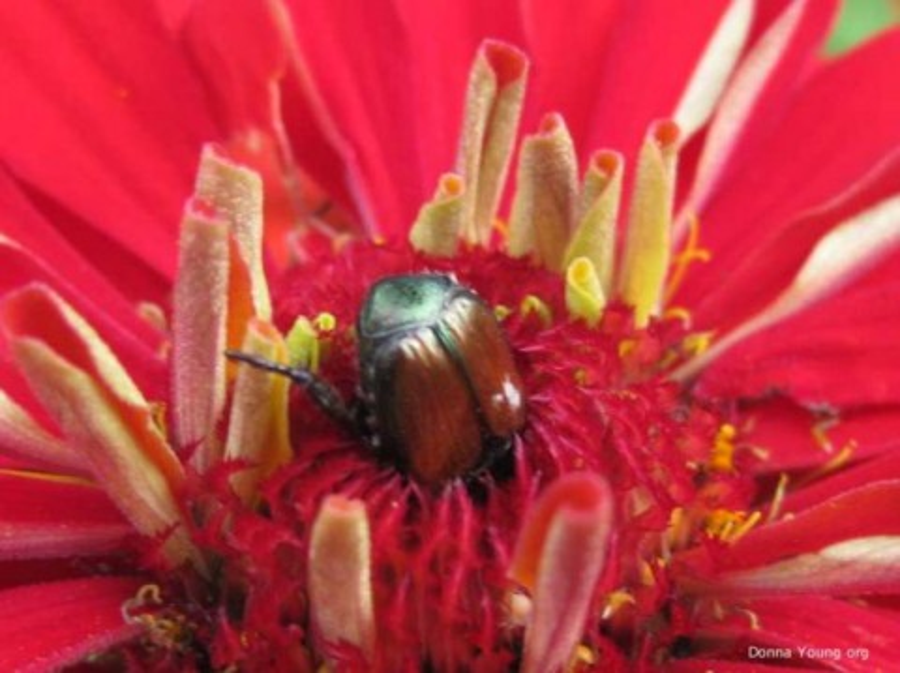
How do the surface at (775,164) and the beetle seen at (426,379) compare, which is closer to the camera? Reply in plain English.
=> Of the surface at (775,164) and the beetle seen at (426,379), the one in front from the camera's view is the beetle seen at (426,379).
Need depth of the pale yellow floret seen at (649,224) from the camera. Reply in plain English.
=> The camera is separated from the pale yellow floret seen at (649,224) by 0.141 meters.
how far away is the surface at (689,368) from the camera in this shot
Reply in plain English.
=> The camera sees the surface at (689,368) at a depth of 0.145 meters.
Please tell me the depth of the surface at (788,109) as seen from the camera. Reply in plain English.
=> The surface at (788,109) appears at a camera distance of 0.157 meters.
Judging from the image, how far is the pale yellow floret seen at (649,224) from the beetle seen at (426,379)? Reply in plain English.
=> The real-world distance between the pale yellow floret seen at (649,224) and the beetle seen at (426,379) is approximately 0.023 meters.
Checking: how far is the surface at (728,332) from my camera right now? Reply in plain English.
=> Measured from the camera, the surface at (728,332) is 0.149 meters away.
